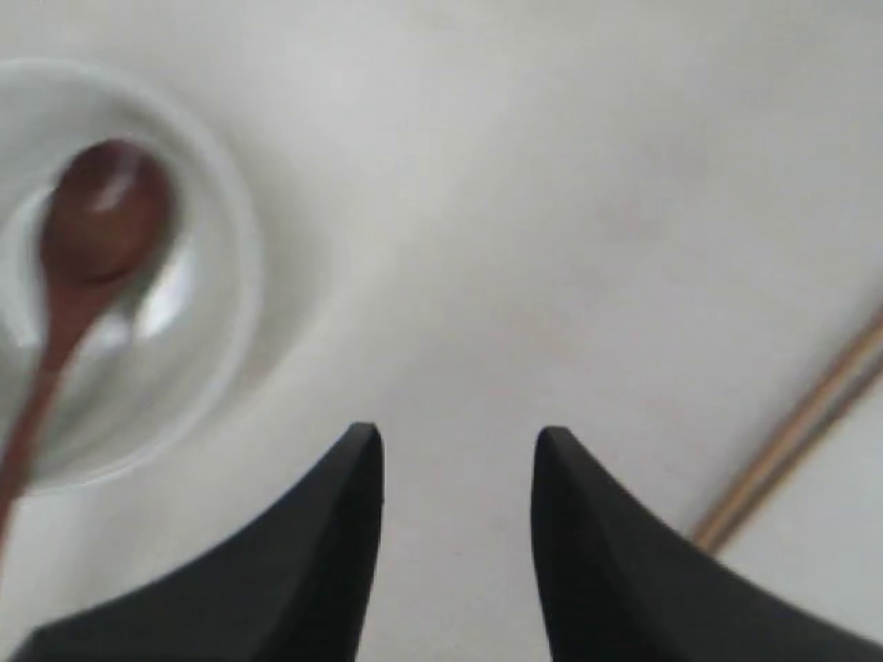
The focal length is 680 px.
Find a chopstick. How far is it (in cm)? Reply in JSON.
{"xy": [857, 368], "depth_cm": 28.8}
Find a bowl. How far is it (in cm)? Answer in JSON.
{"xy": [157, 364], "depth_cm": 26.0}
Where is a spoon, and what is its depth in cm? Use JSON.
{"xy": [108, 214], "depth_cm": 23.1}
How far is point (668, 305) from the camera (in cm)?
27.7
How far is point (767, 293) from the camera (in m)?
0.279
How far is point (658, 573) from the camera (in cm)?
7.2
